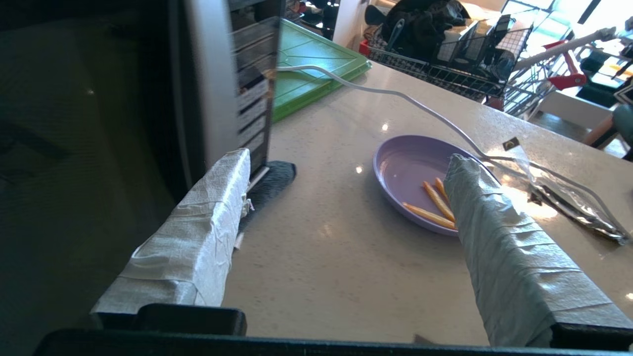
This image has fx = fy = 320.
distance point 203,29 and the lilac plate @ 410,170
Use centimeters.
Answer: About 38.7 centimetres
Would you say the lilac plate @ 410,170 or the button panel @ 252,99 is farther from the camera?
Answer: The lilac plate
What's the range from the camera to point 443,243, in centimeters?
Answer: About 39.8 centimetres
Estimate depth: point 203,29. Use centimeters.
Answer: About 16.3 centimetres
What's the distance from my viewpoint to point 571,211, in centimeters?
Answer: About 49.5 centimetres
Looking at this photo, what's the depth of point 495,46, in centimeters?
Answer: About 104.5 centimetres
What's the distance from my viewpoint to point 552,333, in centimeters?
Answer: About 6.7 centimetres
